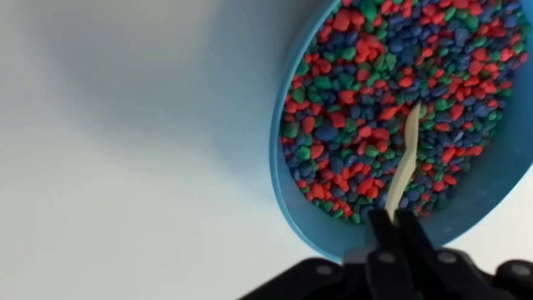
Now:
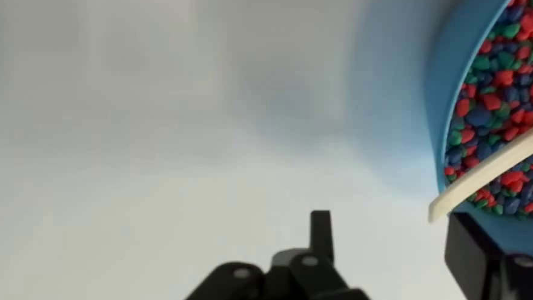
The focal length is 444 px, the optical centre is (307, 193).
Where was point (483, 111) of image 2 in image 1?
[330, 128]
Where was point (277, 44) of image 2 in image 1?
[119, 60]
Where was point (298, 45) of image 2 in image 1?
[143, 61]
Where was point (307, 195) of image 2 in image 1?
[172, 209]
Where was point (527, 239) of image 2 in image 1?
hidden
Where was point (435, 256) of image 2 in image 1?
hidden
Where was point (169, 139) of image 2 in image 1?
[8, 154]
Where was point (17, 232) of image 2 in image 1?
out of view
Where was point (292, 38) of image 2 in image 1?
[136, 54]
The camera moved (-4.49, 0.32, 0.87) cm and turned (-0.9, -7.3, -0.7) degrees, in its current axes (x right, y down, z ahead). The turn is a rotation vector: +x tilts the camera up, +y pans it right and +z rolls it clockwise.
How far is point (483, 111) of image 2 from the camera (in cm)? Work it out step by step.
Match in image 1: (330, 128)
Lens distortion: small
With the camera's turn undone = (330, 128) rotated by (0.9, 7.3, 0.7) degrees = (388, 120)
Shift in x = 388 - 483 = -95 px
Pixels from centre = 388 - 307 = 81 px
Depth = (focal length × move right - pixels from centre × move ahead) / shift = (444 × (-4.49) - 81 × 0.87) / (-95) = (-1993.56 - 70.47) / (-95) = -2064.03 / (-95) = 21.7 cm
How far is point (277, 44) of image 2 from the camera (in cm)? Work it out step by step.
Match in image 1: (119, 60)
Lens distortion: small
With the camera's turn undone = (119, 60) rotated by (0.9, 7.3, 0.7) degrees = (183, 56)
Shift in x = 183 - 277 = -94 px
Pixels from centre = 183 - 307 = -124 px
Depth = (focal length × move right - pixels from centre × move ahead) / shift = (444 × (-4.49) - (-124) × 0.87) / (-94) = (-1993.56 - (-107.88)) / (-94) = -1885.68 / (-94) = 20.1 cm
